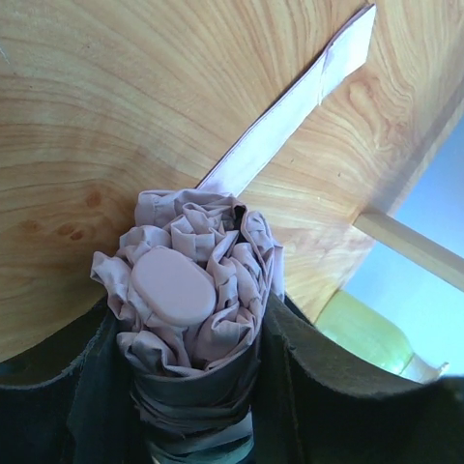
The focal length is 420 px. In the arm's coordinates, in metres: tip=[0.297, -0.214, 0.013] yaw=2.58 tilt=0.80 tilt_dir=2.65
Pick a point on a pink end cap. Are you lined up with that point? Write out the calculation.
Pink end cap: at (171, 285)
Going straight down, the gripper lands at: (157, 258)
Error right in the image ≈ -0.022 m (measured parallel to the ground, though from here the point appears right of the landing spot)
Error up in the image ≈ 0.036 m (measured parallel to the ground, though from here the point appears below the landing spot)
Image right, in the arm's axes = (cos(yaw), sin(yaw)) = (cos(2.58), sin(2.58)) = (-0.846, 0.533)
Image up, in the arm's axes = (-sin(yaw), cos(yaw)) = (-0.533, -0.846)
Move = error right · image right + error up · image up = -0.022 · (-0.846, 0.533) + 0.036 · (-0.533, -0.846) = (-0.001, -0.042) m
Goal = tip + move = (0.297, -0.214) + (-0.001, -0.042) = (0.296, -0.256) m
Length of the move = √((-0.001)² + (-0.042)²) = 0.042 m
Lined up (within 0.02 m)? 0.042 ≥ 0.02, so no
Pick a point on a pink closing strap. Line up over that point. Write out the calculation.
Pink closing strap: at (289, 106)
Going straight down, the gripper lands at: (157, 258)
Error right in the image ≈ 0.074 m
Error up in the image ≈ 0.032 m
Image right, in the arm's axes = (cos(yaw), sin(yaw)) = (cos(2.58), sin(2.58)) = (-0.846, 0.533)
Image up, in the arm's axes = (-sin(yaw), cos(yaw)) = (-0.533, -0.846)
Move = error right · image right + error up · image up = 0.074 · (-0.846, 0.533) + 0.032 · (-0.533, -0.846) = (-0.080, 0.012) m
Goal = tip + move = (0.297, -0.214) + (-0.080, 0.012) = (0.217, -0.202) m
Length of the move = √((-0.080)² + 0.012²) = 0.081 m
Lined up already (within 0.02 m)? 0.081 ≥ 0.02, so no
